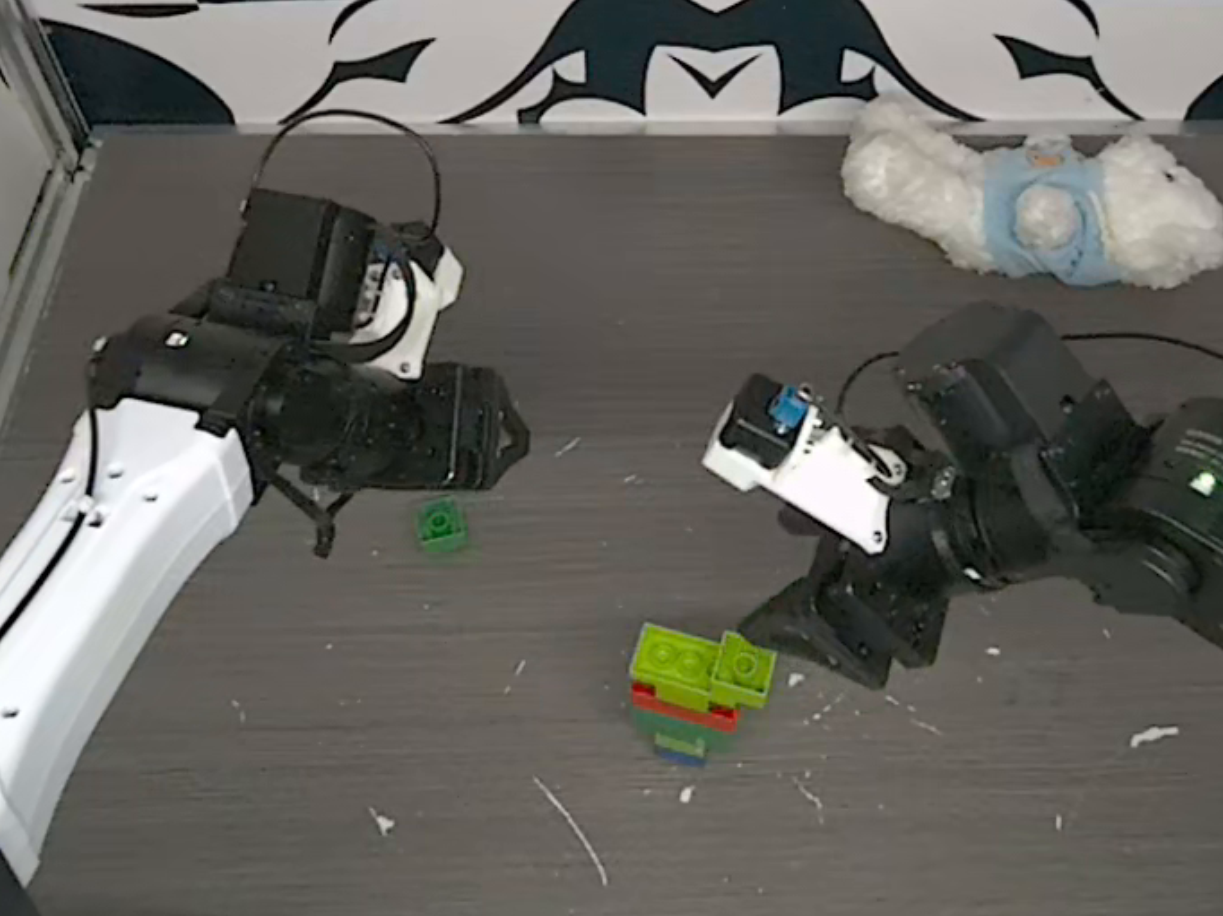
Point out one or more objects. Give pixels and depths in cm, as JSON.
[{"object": "white plush toy", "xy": [1042, 208], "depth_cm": 101.4}]
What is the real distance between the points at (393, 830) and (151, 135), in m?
0.69
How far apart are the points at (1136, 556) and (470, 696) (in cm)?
53.4
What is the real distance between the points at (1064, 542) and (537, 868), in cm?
46.6
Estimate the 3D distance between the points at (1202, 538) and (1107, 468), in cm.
6.7
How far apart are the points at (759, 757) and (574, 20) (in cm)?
63.3
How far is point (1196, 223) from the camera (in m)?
1.05
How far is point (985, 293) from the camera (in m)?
1.11
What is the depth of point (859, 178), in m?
1.06
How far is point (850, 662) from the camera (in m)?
0.64
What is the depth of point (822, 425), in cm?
62.0
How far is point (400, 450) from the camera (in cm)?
71.0
